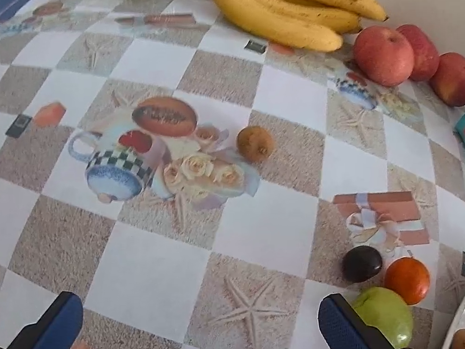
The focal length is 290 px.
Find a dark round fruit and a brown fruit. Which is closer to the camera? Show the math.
Dark round fruit: at (361, 263), depth ≈ 16.1 cm
Brown fruit: at (256, 144), depth ≈ 18.8 cm
Depths: 16.1 < 18.8
Closer: dark round fruit
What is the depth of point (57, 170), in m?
0.197
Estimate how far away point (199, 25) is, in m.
0.270
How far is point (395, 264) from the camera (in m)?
0.161
